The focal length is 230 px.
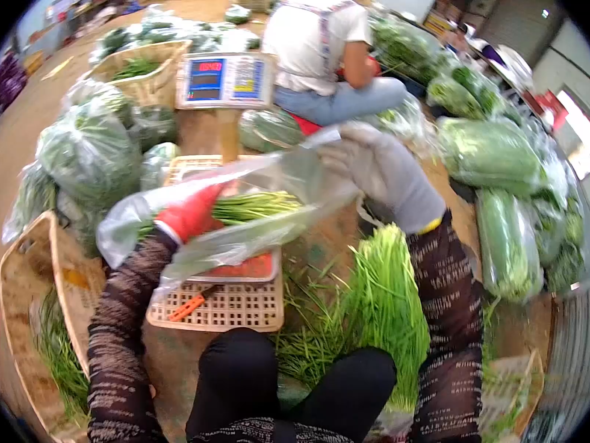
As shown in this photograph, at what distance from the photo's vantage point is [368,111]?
913mm

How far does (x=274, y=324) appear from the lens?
55.3 cm

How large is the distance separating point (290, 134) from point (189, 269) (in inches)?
26.94

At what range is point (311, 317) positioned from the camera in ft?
2.39

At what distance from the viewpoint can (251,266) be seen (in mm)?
516

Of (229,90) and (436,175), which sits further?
(436,175)

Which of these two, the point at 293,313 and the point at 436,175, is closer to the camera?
the point at 293,313

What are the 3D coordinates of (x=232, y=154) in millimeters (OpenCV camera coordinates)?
(-196, -209, 667)

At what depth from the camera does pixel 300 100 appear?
0.77 meters

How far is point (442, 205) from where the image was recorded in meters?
0.21

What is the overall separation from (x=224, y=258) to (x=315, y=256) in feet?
1.72

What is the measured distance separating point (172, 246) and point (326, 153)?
26.5 cm

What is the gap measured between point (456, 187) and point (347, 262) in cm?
84.6

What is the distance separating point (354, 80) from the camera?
679mm

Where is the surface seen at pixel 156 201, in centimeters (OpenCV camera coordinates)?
(-20.1, -3.0, 28.3)

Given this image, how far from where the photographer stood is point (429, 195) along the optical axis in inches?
8.30

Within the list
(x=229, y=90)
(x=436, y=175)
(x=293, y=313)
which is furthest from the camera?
(x=436, y=175)

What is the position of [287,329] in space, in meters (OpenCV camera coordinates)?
(-0.026, 0.361, 0.700)

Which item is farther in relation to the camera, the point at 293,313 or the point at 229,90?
the point at 293,313

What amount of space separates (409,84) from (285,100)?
1509mm

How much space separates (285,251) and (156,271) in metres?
0.57

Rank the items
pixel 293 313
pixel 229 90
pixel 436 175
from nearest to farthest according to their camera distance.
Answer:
pixel 229 90, pixel 293 313, pixel 436 175

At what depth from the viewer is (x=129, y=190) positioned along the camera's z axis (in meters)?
0.56
